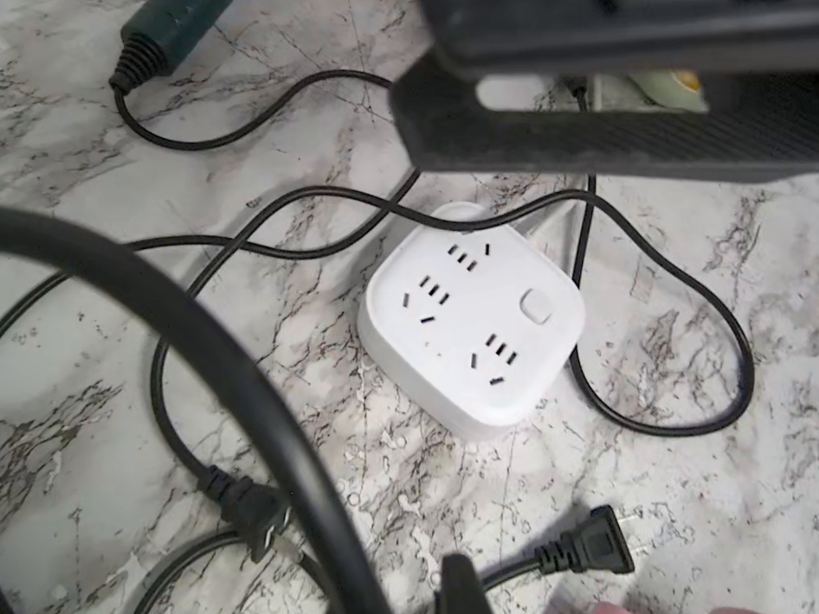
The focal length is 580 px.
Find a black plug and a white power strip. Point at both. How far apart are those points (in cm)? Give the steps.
Black plug: at (589, 547), depth ≈ 25.4 cm
White power strip: at (473, 313), depth ≈ 27.8 cm
Difference in the image plane ≈ 10.5 cm
Depth difference = 27.8 − 25.4 = 2.4 cm
Straight-line distance = √(difference in the image plane² + depth difference²) = √(10.5² + 2.4²) = 10.8 cm
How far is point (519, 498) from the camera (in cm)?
27.1
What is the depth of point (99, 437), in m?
0.243
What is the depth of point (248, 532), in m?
0.223
